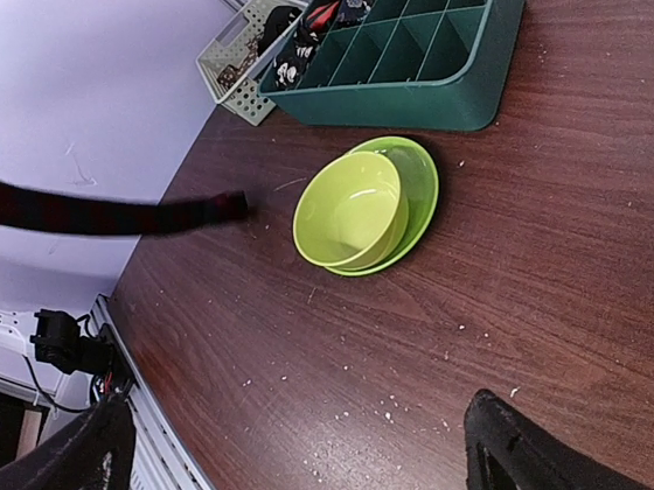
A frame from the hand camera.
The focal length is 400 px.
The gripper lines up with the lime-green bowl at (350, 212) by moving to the right.
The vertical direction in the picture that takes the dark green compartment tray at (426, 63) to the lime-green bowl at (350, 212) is down.
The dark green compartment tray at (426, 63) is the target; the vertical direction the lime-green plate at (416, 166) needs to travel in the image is up.
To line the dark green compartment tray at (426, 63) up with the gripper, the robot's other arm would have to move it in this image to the left.
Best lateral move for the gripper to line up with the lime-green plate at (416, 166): right.
